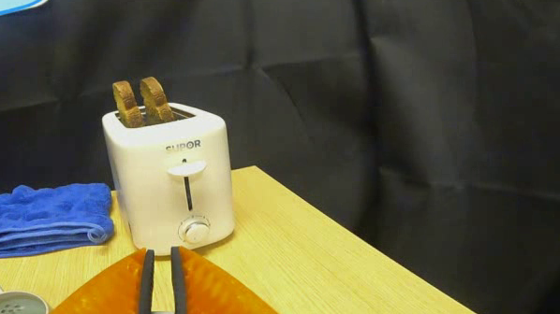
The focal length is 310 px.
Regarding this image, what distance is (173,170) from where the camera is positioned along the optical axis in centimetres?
26.7

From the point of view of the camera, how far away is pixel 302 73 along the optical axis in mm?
549

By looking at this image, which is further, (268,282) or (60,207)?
(60,207)

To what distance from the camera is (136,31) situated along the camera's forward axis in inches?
15.96

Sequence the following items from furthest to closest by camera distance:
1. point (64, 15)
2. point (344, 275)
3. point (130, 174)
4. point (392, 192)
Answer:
point (392, 192) → point (64, 15) → point (344, 275) → point (130, 174)

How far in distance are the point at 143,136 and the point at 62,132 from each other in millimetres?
251

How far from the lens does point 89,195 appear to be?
1.240ft

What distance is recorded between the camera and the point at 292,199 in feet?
1.484

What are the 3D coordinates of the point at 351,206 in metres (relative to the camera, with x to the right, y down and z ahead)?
(0.153, 0.112, 0.599)

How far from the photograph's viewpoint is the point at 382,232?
55.2cm

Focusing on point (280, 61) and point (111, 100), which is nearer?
point (111, 100)

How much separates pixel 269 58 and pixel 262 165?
24.0cm

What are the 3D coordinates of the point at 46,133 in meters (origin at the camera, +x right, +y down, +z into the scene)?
(-0.365, -0.036, 0.365)

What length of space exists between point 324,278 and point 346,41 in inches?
17.03

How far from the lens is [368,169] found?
560 millimetres

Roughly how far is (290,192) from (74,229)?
31.8 cm

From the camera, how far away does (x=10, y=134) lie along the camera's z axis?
0.327 meters

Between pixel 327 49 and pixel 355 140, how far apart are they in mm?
195

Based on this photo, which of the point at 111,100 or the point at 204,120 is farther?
the point at 111,100

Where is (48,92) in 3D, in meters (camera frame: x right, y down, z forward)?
(-0.350, -0.110, 0.346)

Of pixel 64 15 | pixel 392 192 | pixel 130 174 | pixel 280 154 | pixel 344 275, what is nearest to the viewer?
pixel 130 174

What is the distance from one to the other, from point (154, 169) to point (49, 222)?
0.589ft

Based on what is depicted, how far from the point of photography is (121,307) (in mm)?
79
